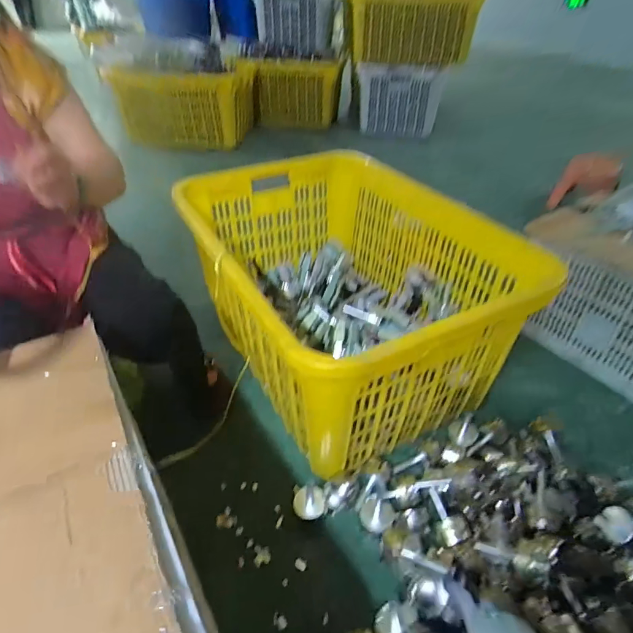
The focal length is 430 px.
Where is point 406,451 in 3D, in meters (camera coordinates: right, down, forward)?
(0.216, 0.323, 1.027)

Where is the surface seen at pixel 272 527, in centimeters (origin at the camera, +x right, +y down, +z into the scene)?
(-8.6, 40.9, 83.5)

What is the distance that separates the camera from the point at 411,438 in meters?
1.011

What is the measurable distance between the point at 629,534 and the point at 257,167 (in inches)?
49.92

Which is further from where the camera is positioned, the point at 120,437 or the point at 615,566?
the point at 615,566

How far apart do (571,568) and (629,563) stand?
0.225 metres

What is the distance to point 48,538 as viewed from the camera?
1.363 feet

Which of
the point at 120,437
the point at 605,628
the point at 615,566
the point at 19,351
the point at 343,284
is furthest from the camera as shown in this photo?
the point at 343,284

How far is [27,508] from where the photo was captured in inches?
17.34

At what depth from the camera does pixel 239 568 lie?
784mm

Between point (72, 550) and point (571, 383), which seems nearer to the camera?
point (72, 550)

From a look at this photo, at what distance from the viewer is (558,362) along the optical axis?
1.415m

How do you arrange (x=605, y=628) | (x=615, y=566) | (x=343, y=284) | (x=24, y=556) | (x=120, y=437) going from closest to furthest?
(x=24, y=556), (x=120, y=437), (x=605, y=628), (x=615, y=566), (x=343, y=284)

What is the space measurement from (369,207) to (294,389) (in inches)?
30.92

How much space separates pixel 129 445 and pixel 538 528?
741 millimetres

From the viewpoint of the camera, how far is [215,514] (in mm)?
863

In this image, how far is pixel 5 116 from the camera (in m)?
0.749

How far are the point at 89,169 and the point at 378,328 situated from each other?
0.717m

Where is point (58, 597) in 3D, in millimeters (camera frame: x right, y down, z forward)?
(-226, 246, 377)

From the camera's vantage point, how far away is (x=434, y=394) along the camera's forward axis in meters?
0.913

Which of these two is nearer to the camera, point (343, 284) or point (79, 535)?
point (79, 535)

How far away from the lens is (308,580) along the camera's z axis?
777mm

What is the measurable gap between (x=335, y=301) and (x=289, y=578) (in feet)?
2.444
